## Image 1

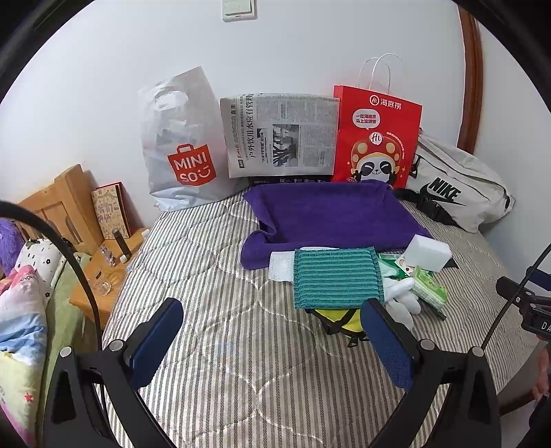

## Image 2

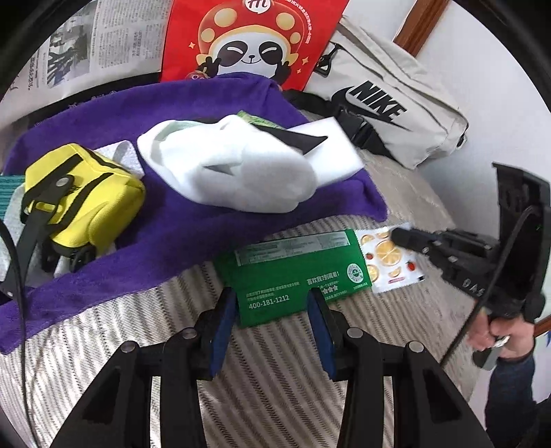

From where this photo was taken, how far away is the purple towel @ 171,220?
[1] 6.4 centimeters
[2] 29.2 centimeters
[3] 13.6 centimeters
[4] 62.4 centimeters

3

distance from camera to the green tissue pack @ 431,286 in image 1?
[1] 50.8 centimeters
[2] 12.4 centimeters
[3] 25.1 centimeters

3

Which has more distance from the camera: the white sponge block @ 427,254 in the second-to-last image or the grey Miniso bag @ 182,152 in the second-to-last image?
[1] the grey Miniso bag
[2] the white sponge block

1

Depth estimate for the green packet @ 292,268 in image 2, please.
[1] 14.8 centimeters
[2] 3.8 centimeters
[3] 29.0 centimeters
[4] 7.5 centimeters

1

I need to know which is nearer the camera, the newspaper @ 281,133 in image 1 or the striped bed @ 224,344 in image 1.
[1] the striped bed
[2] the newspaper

1

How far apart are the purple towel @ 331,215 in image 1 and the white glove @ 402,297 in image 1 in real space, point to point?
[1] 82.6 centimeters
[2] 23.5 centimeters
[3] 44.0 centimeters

2

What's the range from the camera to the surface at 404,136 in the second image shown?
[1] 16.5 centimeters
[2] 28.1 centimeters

2

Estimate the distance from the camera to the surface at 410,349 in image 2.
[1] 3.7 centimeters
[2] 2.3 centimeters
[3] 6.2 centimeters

3

